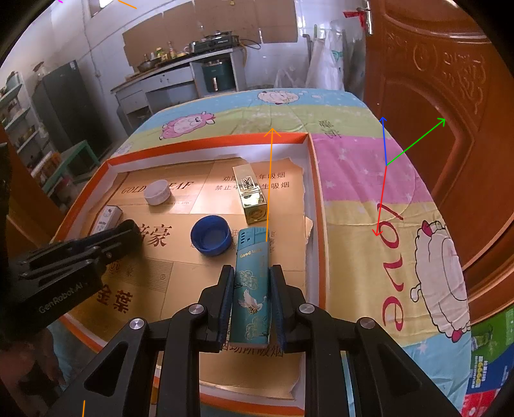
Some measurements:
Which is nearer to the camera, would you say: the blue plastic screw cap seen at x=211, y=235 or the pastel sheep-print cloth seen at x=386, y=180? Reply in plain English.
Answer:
Pretty sure it's the blue plastic screw cap.
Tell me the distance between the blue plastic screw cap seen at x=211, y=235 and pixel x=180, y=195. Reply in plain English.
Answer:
My estimate is 7.4 cm.
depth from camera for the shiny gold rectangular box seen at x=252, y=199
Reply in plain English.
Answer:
Maybe 15.1 cm.
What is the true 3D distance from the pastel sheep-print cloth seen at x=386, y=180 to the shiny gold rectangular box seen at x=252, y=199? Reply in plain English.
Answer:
That's roughly 15.1 cm.
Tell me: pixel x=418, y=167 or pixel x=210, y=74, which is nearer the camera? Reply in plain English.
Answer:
Pixel x=418, y=167, I think.
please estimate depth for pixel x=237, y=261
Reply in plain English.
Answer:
I'd say 12.6 cm.
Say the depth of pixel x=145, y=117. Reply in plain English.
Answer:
Looks like 155.5 cm.
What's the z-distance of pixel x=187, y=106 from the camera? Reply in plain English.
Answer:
42.4 cm from the camera.
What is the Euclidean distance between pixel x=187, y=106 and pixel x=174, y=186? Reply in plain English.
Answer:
About 33.8 cm, straight-line.
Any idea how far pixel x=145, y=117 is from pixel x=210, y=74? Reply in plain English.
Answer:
It's about 79.0 cm.
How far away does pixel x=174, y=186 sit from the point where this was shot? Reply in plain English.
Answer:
Somewhere near 21.1 cm.
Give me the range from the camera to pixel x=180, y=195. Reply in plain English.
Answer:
19.7 cm from the camera.
